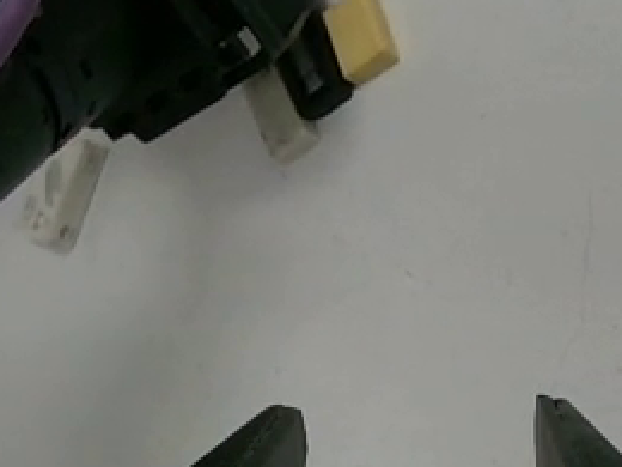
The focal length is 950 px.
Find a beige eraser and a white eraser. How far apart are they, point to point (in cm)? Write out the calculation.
Beige eraser: at (360, 27), depth ≈ 38.3 cm
White eraser: at (61, 190), depth ≈ 45.9 cm
Gap across the image ≈ 16.3 cm
Depth gap = 45.9 - 38.3 = 7.6 cm
Distance = √(gap across the image² + depth gap²) = √(16.3² + 7.6²) = 18.0 cm
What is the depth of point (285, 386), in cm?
39.6
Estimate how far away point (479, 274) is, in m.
0.36
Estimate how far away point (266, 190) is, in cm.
41.3
